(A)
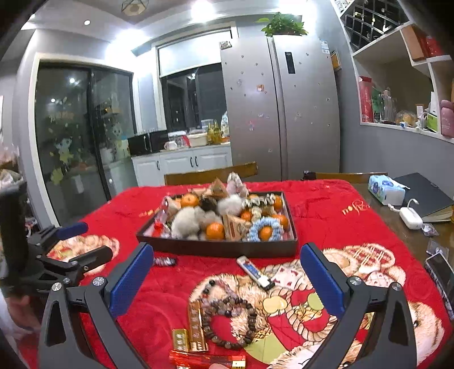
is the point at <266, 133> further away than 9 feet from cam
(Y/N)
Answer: N
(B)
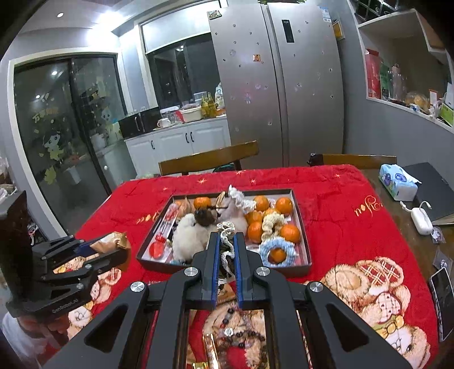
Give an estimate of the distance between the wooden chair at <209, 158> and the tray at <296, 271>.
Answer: 2 feet
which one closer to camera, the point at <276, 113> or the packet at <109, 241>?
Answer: the packet at <109, 241>
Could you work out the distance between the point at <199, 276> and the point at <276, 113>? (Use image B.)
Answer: 4 feet
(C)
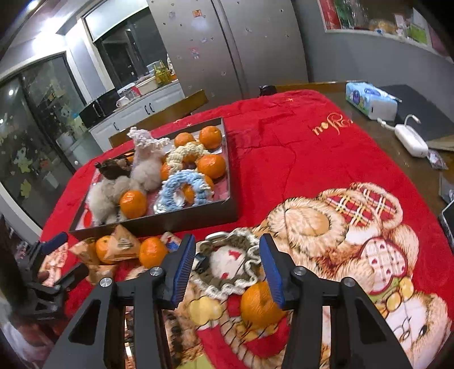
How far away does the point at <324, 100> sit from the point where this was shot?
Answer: 1 foot
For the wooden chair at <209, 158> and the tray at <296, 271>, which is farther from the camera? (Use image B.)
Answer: the wooden chair
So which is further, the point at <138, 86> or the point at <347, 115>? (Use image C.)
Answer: the point at <138, 86>
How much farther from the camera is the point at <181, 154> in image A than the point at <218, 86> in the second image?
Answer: 1 foot
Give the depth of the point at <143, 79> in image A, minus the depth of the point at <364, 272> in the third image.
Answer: 6 feet
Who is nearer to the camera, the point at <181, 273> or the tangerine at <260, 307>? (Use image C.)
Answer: the point at <181, 273>
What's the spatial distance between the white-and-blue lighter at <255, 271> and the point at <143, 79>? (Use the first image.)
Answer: 9 feet
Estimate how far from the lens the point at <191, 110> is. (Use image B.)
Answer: 5 feet
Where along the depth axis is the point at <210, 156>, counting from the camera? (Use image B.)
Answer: 3 feet
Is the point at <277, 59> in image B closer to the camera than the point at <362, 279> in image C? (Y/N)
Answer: N
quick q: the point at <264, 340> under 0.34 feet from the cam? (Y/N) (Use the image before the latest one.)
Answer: N
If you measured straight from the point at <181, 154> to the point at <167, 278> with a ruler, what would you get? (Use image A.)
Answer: 6 feet
